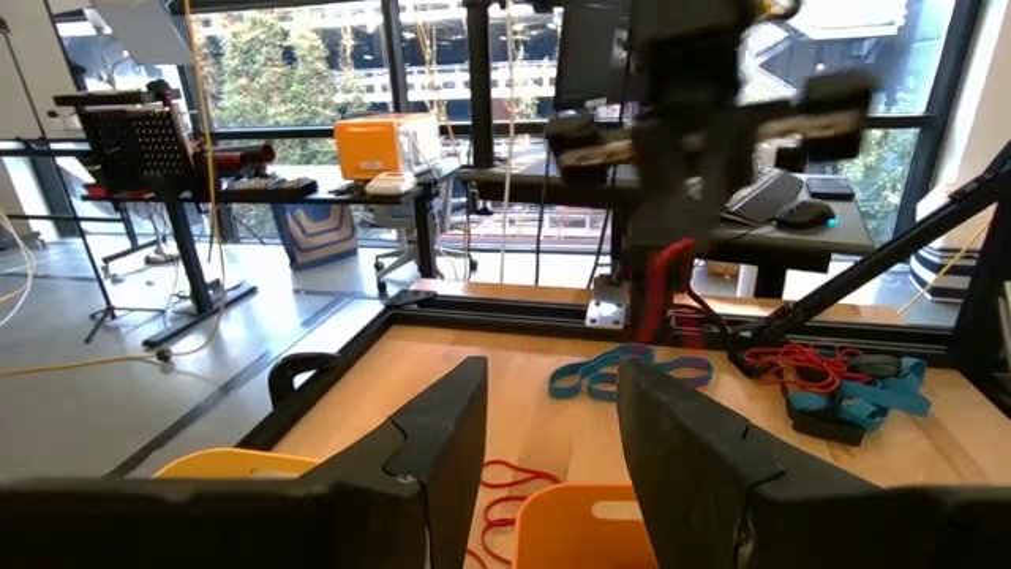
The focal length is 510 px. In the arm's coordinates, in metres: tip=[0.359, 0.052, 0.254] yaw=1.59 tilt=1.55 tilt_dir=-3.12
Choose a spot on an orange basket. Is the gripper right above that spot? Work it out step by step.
Orange basket: pixel (580, 528)
Where the gripper would land: below the image
Error right in the image ≈ 0.029 m
Error up in the image ≈ 0.160 m
Image right, in the arm's axes = (cos(yaw), sin(yaw)) = (cos(1.59), sin(1.59)) = (-0.019, 1.000)
Image up, in the arm's axes = (-sin(yaw), cos(yaw)) = (-1.000, -0.019)
Move = error right * image right + error up * image up = 0.029 * (-0.019, 1.000) + 0.160 * (-1.000, -0.019) = (-0.161, 0.026) m
Target = tip + move = (0.359, 0.052) + (-0.161, 0.026) = (0.198, 0.078) m
Distance to move = sqrt((-0.161)^2 + 0.026^2) = 0.163 m
Lined up (within 0.02 m)? 0.163 >= 0.02, so no
